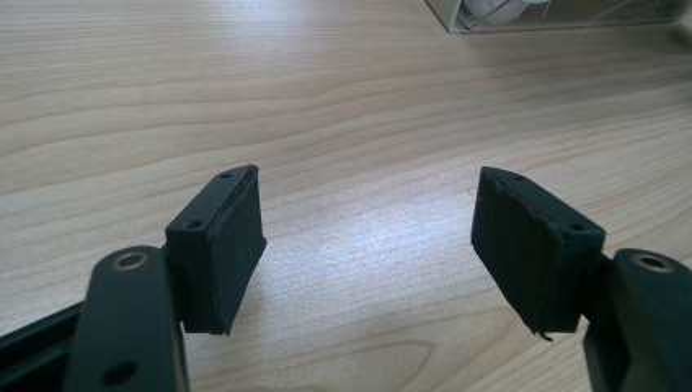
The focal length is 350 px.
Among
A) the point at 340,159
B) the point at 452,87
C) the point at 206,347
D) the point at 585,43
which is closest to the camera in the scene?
the point at 206,347

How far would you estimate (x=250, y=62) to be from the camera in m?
0.176

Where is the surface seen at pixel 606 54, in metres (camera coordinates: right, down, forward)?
(0.193, -0.104, 0.258)

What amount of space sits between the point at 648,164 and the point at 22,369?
10.83 inches

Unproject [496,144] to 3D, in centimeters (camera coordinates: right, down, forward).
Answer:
(7.9, -2.6, 18.3)

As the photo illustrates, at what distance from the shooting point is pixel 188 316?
0.075 metres

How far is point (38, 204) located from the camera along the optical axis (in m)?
0.120

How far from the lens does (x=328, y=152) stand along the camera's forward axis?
0.517 ft

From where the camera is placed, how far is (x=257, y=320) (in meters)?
0.116

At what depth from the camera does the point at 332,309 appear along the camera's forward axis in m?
0.123

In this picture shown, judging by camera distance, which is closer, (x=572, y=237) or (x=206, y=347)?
(x=572, y=237)

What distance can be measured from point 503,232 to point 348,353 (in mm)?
64

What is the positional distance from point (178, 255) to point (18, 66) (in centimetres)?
14.4

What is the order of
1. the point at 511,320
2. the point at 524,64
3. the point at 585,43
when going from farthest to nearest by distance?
the point at 585,43
the point at 524,64
the point at 511,320

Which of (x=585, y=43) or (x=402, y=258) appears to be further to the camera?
(x=585, y=43)

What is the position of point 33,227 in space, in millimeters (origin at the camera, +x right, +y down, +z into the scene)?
(-103, 11, 116)

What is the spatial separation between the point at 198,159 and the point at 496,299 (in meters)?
0.131

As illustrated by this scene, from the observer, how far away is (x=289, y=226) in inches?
5.34

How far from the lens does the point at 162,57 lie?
0.166 metres

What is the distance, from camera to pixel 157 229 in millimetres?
124

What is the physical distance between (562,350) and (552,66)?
0.611 ft

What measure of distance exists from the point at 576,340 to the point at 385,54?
166 mm

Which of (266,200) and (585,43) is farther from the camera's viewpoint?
(585,43)
